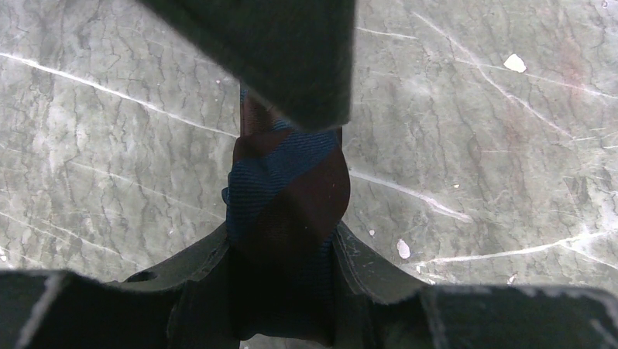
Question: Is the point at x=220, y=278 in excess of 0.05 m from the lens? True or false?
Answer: true

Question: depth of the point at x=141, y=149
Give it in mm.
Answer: approx. 169 mm

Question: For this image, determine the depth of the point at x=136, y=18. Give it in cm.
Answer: approx. 18.7 cm

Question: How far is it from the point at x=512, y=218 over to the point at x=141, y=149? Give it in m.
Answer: approx. 0.180 m

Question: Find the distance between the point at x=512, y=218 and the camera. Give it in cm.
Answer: approx. 14.9 cm

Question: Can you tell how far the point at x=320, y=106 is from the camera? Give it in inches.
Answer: approx. 2.8 in

